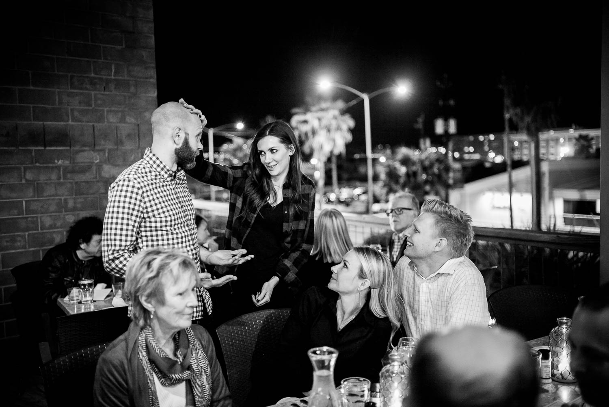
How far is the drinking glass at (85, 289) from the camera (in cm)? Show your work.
Endpoints: (86, 279), (87, 303)
True size ≈ 17.3 cm
Size in the image = √((87 - 86)² + (303 - 279)²) = 24 px
Focal length ≈ 520 px
Distance = focal length · true size / size in the image = 520 · 17.3 / 24 = 374.8 cm
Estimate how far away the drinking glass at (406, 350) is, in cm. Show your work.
Endpoints: (416, 338), (407, 366)
True size ≈ 10.8 cm
Size in the image = √((416 - 407)² + (366 - 338)²) = 29 px
Distance = focal length · true size / size in the image = 520 · 10.8 / 29 = 193.7 cm
